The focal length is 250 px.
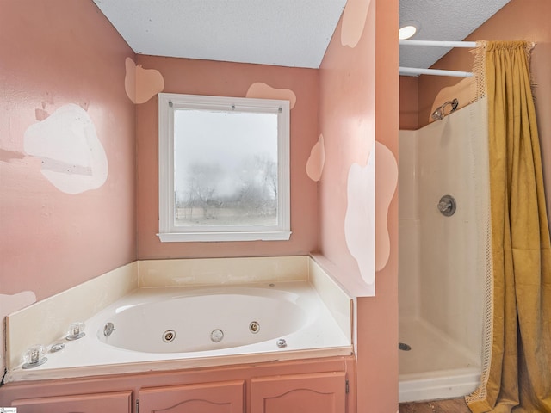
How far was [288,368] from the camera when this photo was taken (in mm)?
984

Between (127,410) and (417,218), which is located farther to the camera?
(417,218)

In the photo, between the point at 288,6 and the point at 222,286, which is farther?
the point at 222,286

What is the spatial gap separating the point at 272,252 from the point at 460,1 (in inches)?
74.9

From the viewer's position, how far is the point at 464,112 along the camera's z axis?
167cm

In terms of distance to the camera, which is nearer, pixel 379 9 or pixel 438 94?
pixel 379 9

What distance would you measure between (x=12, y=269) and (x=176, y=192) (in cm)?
103

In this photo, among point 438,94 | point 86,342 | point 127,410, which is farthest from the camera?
point 438,94

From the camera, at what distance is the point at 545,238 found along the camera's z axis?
123cm

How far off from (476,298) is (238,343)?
1585 mm

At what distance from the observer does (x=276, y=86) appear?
74.8 inches

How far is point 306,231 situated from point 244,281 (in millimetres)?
616

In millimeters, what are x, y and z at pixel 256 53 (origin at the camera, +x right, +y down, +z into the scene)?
(-132, -1094, 1758)

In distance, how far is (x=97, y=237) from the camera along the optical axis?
1342mm

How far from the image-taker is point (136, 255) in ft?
5.81

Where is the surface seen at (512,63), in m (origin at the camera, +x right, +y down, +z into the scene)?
(1.25, -0.76, 1.29)

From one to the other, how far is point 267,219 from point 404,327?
146 centimetres

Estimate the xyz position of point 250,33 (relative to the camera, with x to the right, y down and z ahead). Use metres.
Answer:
(-0.15, -1.10, 1.55)

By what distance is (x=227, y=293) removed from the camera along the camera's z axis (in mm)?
1686

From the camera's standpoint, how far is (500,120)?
1.28 metres

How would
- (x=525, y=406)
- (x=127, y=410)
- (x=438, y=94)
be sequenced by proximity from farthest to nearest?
(x=438, y=94), (x=525, y=406), (x=127, y=410)

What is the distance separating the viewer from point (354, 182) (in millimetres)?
1202

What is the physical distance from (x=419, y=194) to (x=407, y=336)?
1171 millimetres
